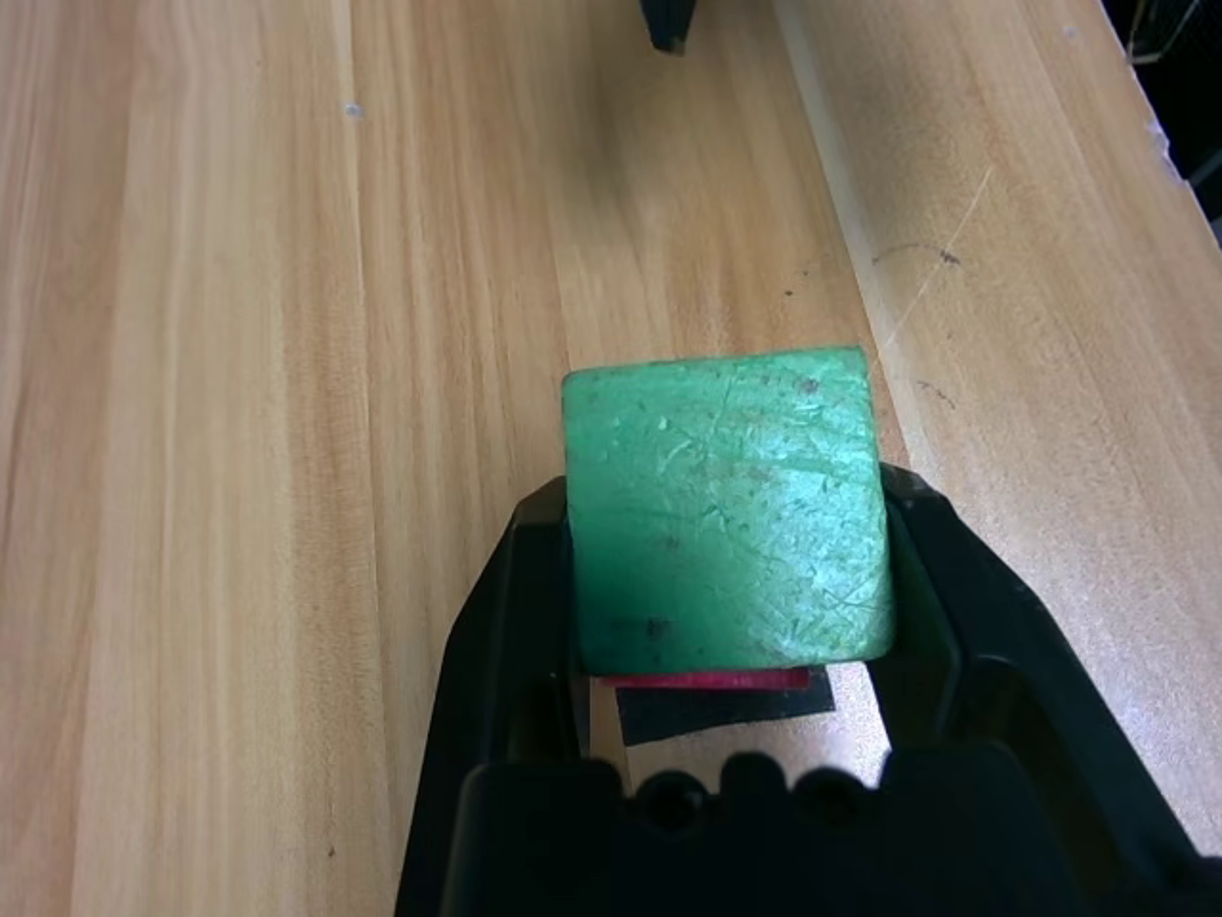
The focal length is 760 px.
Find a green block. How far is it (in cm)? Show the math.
Location: (726, 507)
Edges: (570, 527), (882, 501)
Span in the image = √((882 − 570)² + (527 − 501)²) = 313 px
Physical span ≈ 4.0 cm
Depth = focal length × physical span / span in the image = 760 × 4.0 / 313 = 9.7 cm
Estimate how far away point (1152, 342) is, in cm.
18.8
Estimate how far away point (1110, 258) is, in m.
0.196
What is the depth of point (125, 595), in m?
0.197
